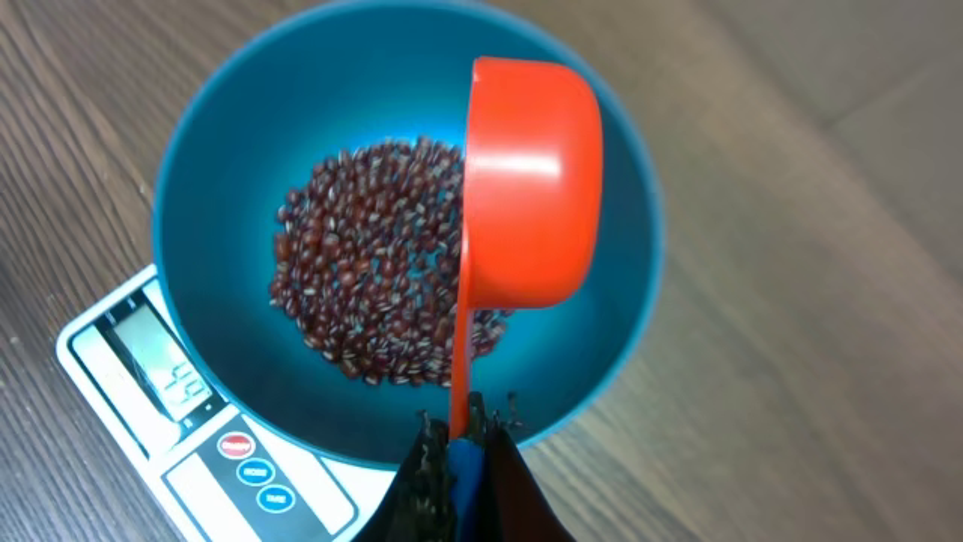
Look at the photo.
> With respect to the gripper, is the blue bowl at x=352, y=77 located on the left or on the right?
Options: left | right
left
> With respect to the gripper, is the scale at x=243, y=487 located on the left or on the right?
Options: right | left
left
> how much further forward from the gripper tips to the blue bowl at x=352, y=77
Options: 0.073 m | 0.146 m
0.146 m
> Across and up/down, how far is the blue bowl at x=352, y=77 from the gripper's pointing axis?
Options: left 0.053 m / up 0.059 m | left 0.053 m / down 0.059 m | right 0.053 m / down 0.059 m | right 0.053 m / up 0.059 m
left 0.053 m / up 0.059 m
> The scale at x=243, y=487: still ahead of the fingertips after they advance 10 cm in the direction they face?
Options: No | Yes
No
